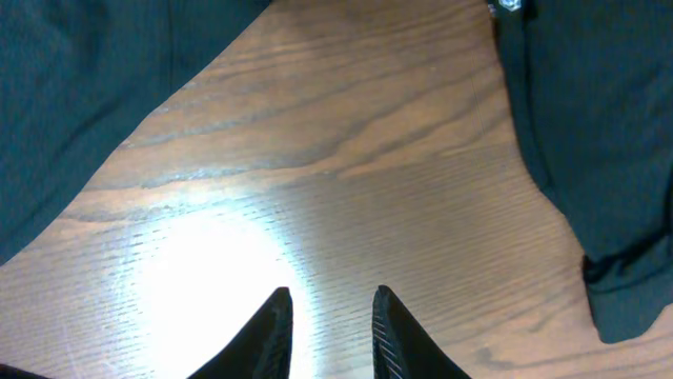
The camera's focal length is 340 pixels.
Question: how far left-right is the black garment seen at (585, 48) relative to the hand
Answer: right by 6 in

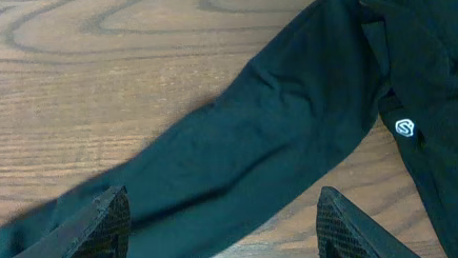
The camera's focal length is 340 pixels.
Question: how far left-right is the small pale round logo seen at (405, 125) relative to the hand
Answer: right by 6 in

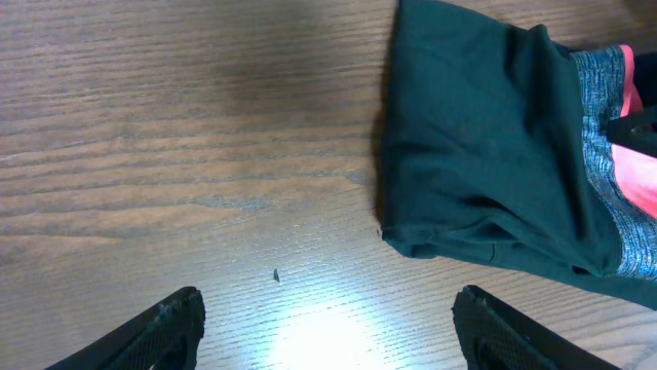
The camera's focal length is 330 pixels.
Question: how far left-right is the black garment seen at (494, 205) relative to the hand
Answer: right by 5 in

